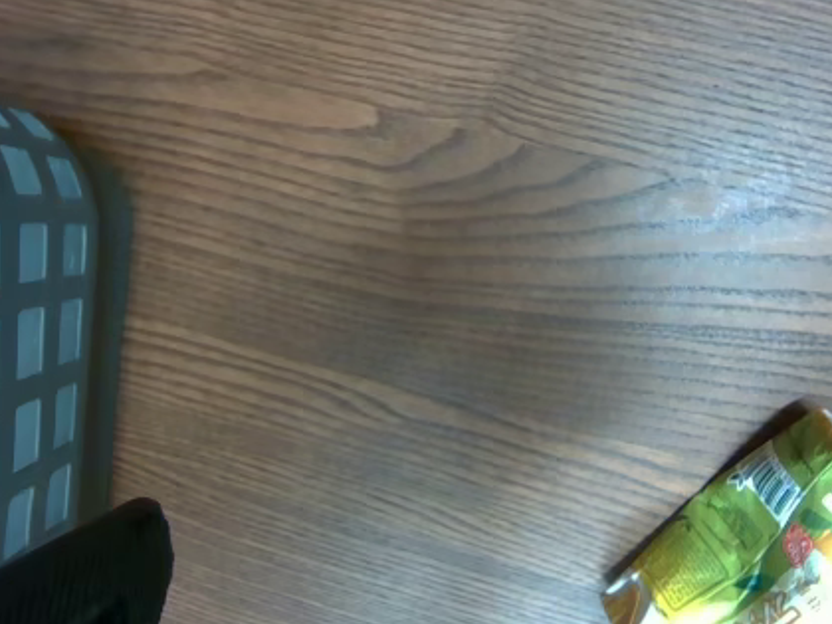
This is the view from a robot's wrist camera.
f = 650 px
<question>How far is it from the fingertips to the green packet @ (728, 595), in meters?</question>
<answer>0.203</answer>
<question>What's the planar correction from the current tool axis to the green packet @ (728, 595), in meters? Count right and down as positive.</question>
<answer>0.094, 0.144</answer>
